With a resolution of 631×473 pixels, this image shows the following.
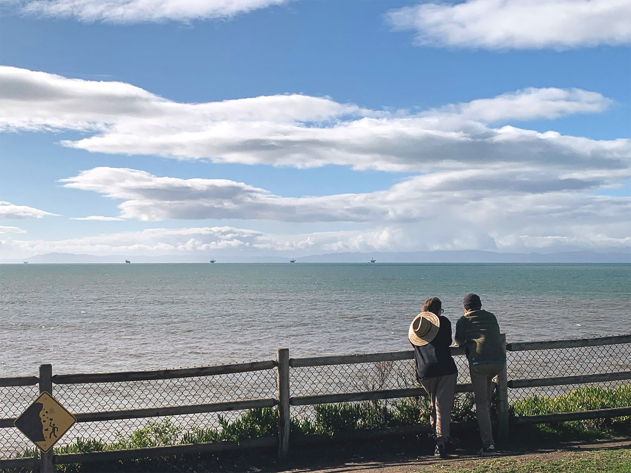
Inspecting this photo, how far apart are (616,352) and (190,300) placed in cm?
5319

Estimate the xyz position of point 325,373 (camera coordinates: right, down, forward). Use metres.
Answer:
(0.28, 3.98, 17.19)

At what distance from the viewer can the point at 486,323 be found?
24.1 feet

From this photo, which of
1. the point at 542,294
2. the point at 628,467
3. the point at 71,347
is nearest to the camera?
the point at 628,467

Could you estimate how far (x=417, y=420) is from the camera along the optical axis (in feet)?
25.8

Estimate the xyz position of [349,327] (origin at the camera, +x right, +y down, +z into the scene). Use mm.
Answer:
(2029, 5394, 35125)

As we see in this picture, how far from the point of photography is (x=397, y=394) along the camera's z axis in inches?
299

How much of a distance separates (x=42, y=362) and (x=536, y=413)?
2074 centimetres

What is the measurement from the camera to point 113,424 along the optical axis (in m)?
12.2

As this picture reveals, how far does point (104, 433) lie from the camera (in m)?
11.4

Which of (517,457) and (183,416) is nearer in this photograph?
(517,457)

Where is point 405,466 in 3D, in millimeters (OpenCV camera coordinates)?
(1052, 2702, 6949)

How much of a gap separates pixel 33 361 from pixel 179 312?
26317 millimetres

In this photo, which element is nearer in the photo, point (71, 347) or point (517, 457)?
point (517, 457)

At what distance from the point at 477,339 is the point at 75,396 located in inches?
438

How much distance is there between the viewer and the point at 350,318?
41.3 metres

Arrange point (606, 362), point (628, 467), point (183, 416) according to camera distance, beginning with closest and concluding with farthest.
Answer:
point (628, 467) → point (183, 416) → point (606, 362)

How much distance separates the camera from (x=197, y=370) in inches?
282

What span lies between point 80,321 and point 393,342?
25.5 metres

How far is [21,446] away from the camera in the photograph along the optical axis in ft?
35.1

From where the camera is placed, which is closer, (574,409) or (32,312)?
(574,409)

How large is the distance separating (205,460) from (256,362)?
1331 mm

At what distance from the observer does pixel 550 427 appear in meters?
8.07
